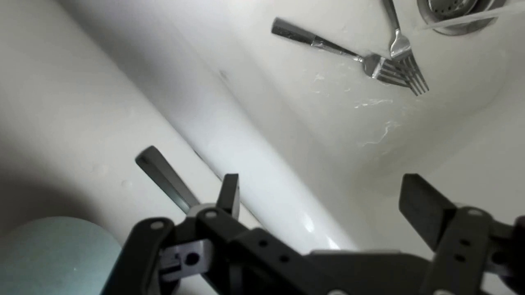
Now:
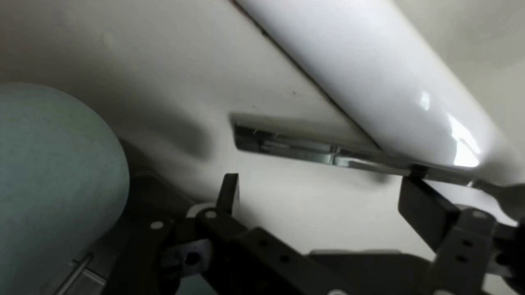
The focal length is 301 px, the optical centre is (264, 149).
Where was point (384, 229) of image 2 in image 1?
out of view
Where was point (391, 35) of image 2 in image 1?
[307, 208]
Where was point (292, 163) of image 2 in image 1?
hidden
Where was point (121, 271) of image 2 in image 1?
on the gripper
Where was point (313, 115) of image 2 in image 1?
hidden
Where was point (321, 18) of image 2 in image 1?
[269, 195]
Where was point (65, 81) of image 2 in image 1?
[87, 203]
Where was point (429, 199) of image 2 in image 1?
on the gripper
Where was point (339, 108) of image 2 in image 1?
hidden
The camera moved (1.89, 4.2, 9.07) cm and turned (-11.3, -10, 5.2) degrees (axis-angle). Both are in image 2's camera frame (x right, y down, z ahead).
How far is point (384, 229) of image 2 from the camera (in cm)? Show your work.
In image 1: out of view, so can't triangulate
Estimated depth: about 18.6 cm
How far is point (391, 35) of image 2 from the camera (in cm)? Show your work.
In image 1: (307, 208)
Lens distortion: small
Without the rotation = (307, 208) rotated by (11.3, 10, -5.2) degrees = (364, 142)
Disparity in y = 142 - 35 = 107 px
Pixels from centre = 142 - 149 = -7 px
Depth = (focal length * move down - pixels from centre * move ahead) / disparity = (301 * 4.2 - (-7) * 9.07) / 107 = (1264.2 - (-63.49)) / 107 = 1327.69 / 107 = 12.4 cm
